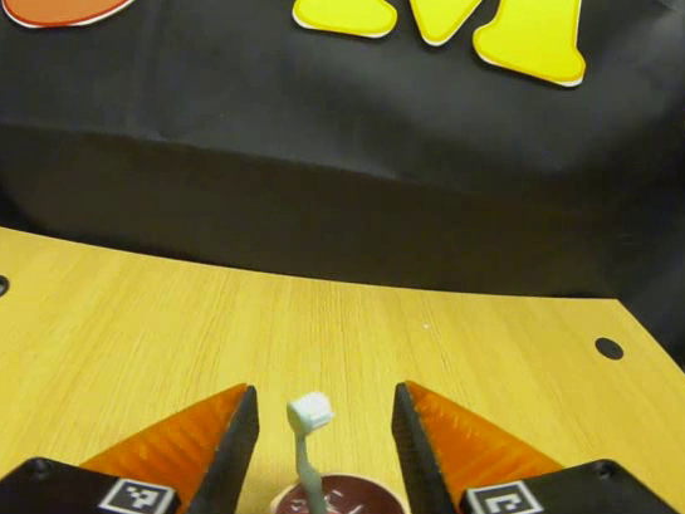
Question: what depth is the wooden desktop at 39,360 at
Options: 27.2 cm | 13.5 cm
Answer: 27.2 cm

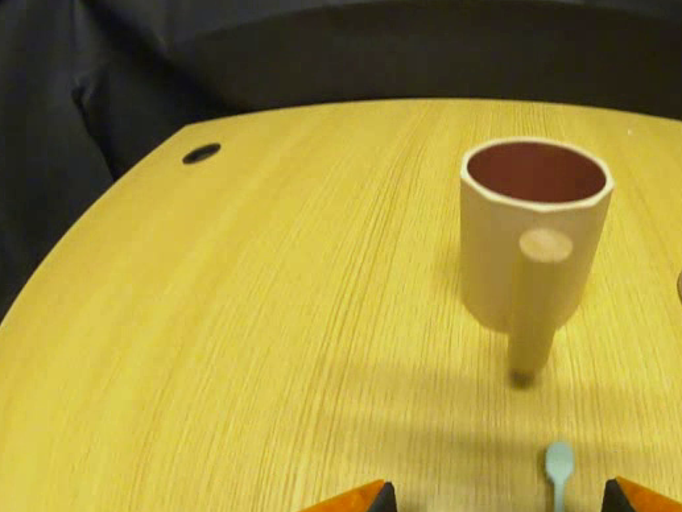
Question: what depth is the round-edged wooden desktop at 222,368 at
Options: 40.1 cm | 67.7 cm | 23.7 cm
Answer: 23.7 cm

